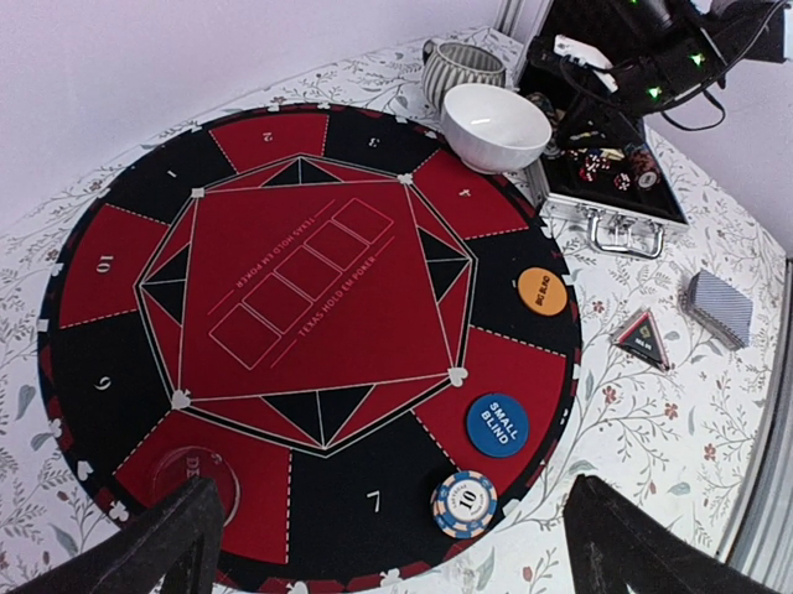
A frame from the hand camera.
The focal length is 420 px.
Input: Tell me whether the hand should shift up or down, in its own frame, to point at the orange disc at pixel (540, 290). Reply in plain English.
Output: For pointing at the orange disc at pixel (540, 290), the required vertical shift in the gripper's own frame is down.
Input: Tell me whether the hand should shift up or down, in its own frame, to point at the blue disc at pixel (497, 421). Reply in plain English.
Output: To aim directly at the blue disc at pixel (497, 421), the end effector must shift, in its own frame, down.
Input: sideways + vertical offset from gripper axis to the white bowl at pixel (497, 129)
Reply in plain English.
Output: The gripper is lined up with the white bowl at pixel (497, 129) once it moves 4.5 in to the right and 2.4 in up.
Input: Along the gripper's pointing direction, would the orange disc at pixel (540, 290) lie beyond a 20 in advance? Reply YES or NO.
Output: NO
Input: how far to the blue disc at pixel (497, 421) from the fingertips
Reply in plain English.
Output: Right now, the blue disc at pixel (497, 421) is 8.6 in from the gripper tips.
